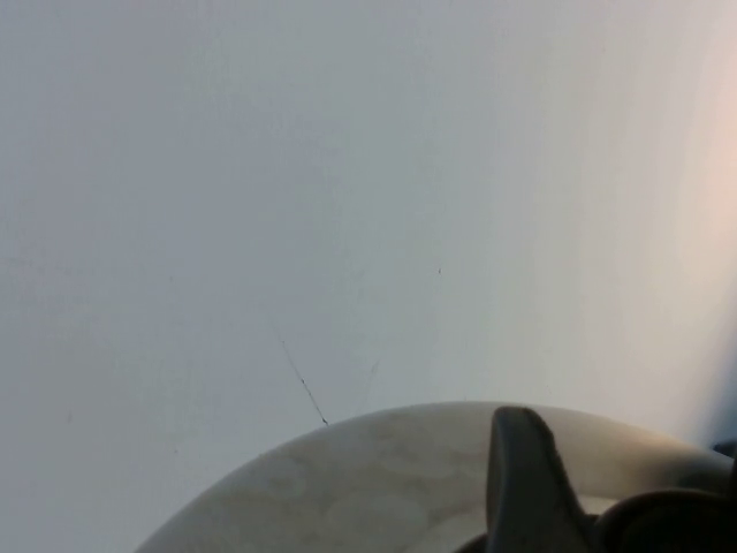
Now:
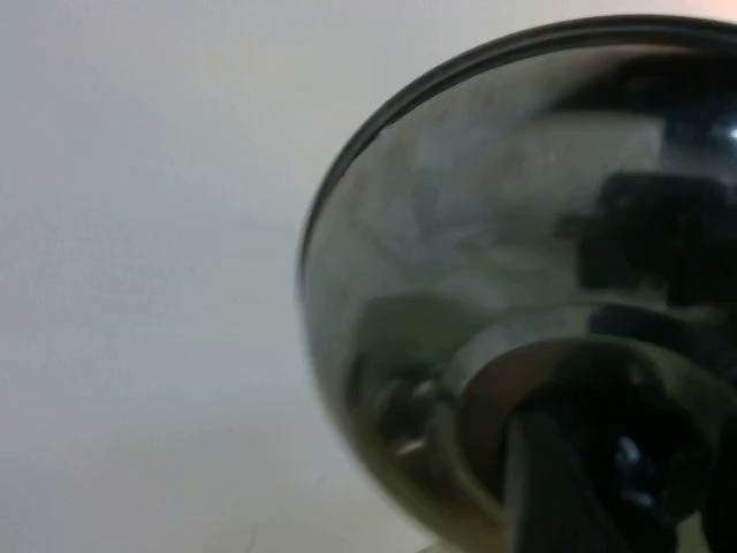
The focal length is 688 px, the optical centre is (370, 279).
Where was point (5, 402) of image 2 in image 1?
out of view
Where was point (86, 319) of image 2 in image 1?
[57, 315]
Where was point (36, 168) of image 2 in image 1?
[40, 152]
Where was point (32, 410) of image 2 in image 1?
out of view
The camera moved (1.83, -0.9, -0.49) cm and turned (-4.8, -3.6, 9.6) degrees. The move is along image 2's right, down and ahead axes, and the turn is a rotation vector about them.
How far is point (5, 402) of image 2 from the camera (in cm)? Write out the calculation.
Same point in image 1: out of view, so can't triangulate
Estimated depth ≈ 38.3 cm
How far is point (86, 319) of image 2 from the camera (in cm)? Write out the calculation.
Same point in image 1: (57, 315)
Lens distortion: small
Corrected for the turn = (57, 315) rotated by (4.8, 3.6, -9.6) degrees = (114, 304)
Disparity in x = 114 - 86 = 28 px
Pixels from centre = 114 - 370 = -256 px
Depth = (focal length × move right - pixels from centre × move ahead) / disparity = (688 × 1.83 - (-256) × (-0.49)) / 28 = (1259.04 - 125.44) / 28 = 1133.6 / 28 = 40.5 cm
